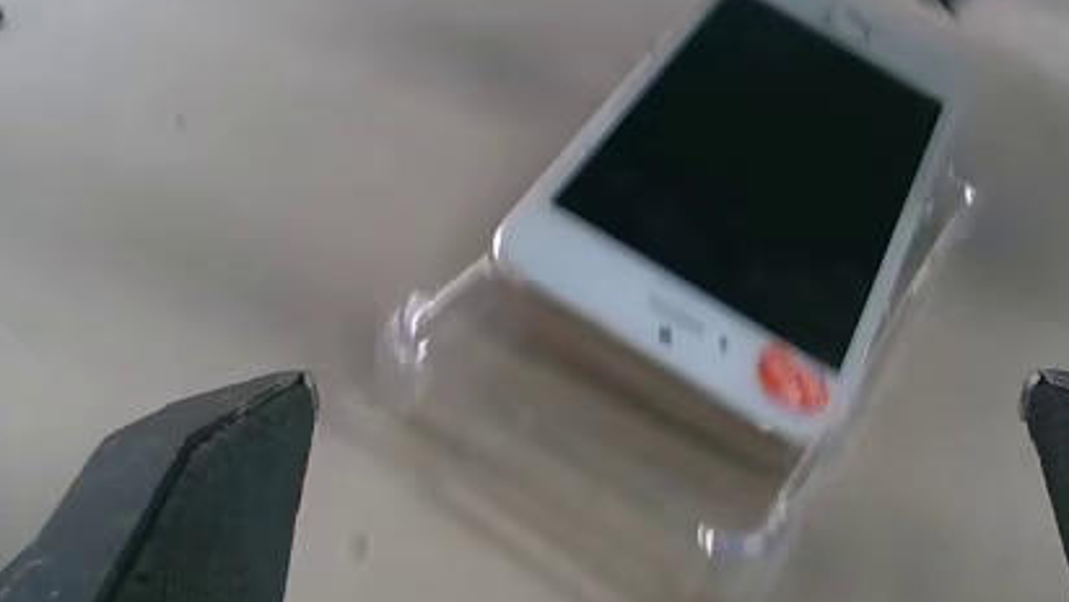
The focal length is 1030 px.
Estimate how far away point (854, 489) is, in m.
0.14
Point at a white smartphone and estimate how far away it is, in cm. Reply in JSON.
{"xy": [727, 214], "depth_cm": 17.1}
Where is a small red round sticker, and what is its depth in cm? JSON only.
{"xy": [792, 382], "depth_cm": 15.1}
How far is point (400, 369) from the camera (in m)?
0.14
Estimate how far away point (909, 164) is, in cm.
19.7
